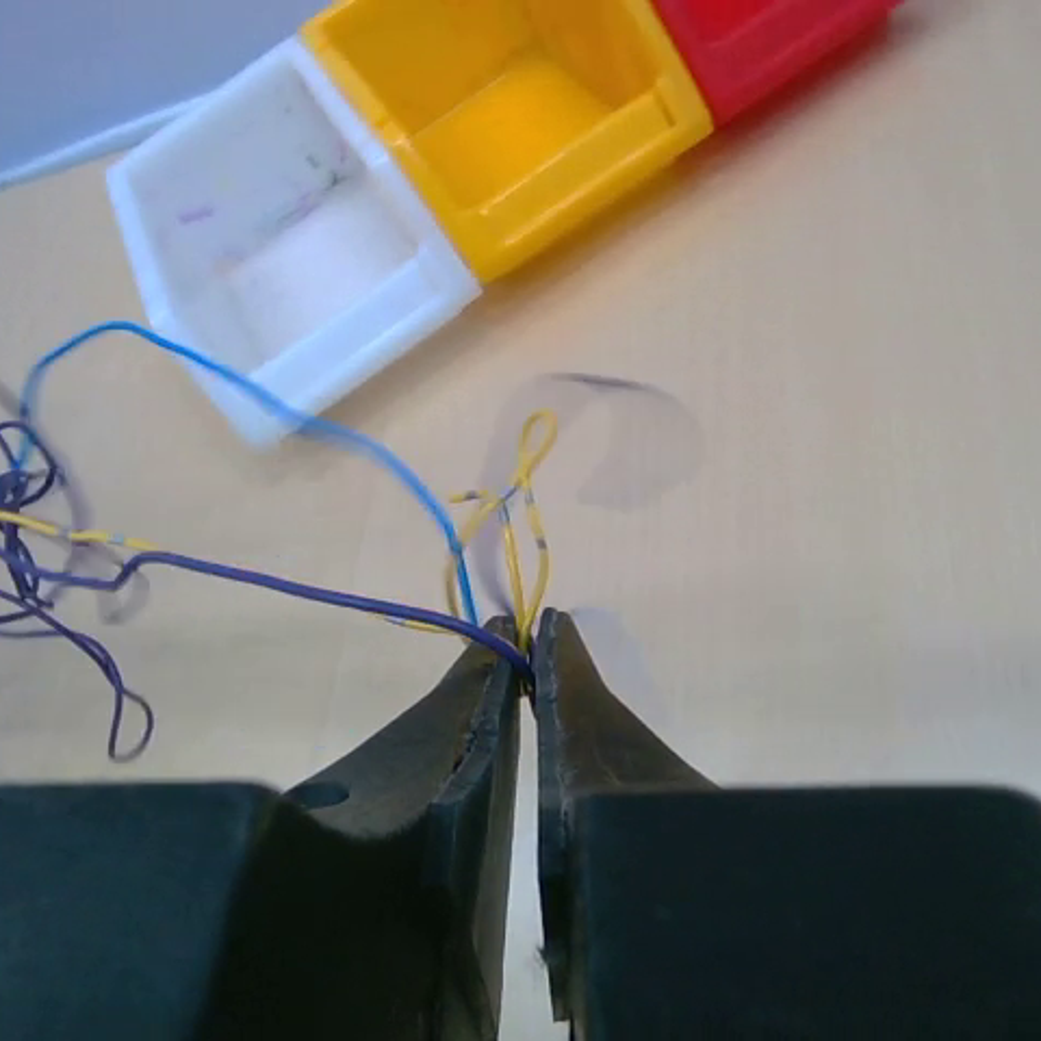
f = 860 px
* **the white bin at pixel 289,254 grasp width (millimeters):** 118
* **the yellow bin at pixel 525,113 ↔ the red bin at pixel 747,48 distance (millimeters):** 139
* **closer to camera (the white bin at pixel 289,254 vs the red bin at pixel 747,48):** red bin
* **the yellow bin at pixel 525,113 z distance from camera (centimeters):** 45
